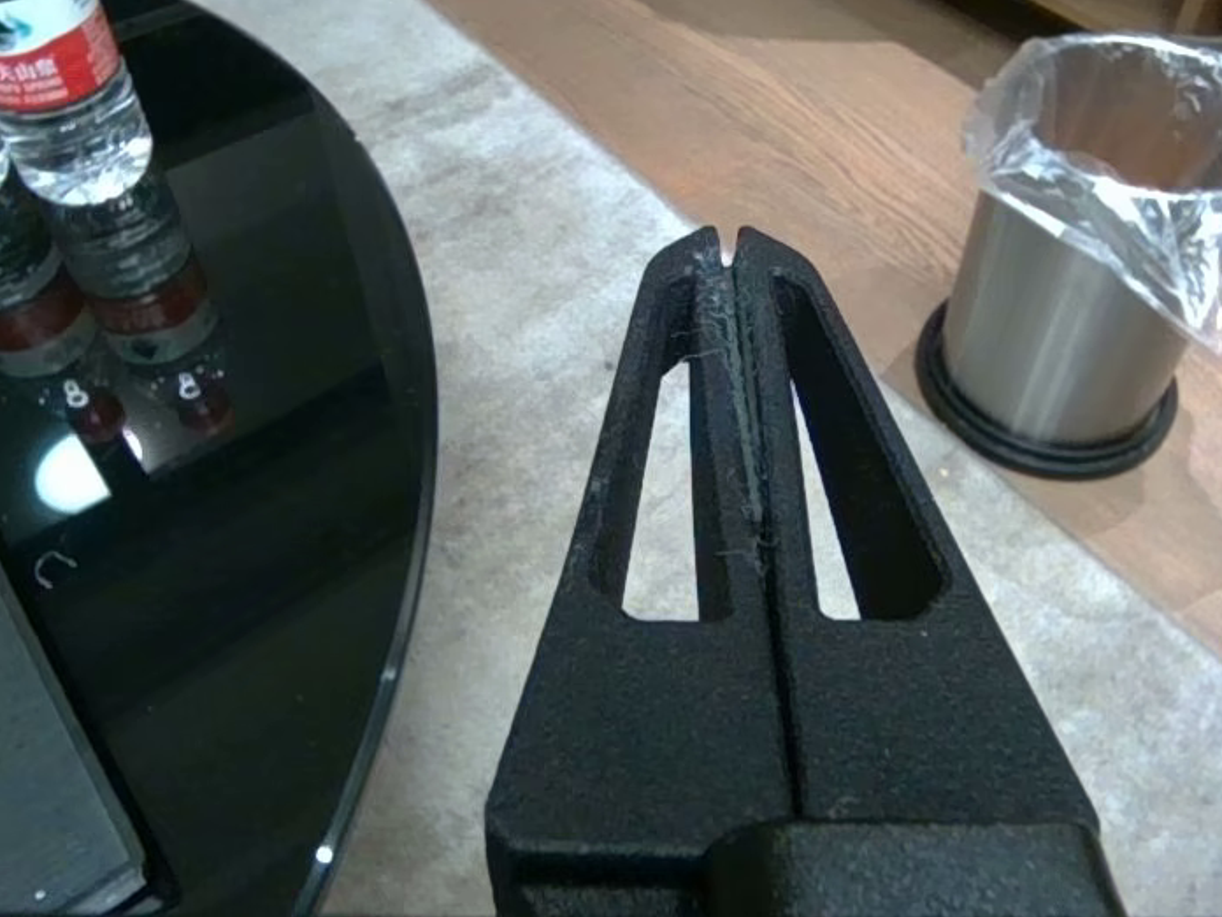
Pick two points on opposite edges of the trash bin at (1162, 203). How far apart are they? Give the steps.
Actual size ≈ 35.1 cm
Opposite edges: (1161, 36), (1165, 435)
Size in pixels = sqrt((1165 - 1161)^2 + (435 - 36)^2) = 399 px
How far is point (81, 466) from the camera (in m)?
0.428
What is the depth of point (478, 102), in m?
1.399
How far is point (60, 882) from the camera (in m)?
0.302
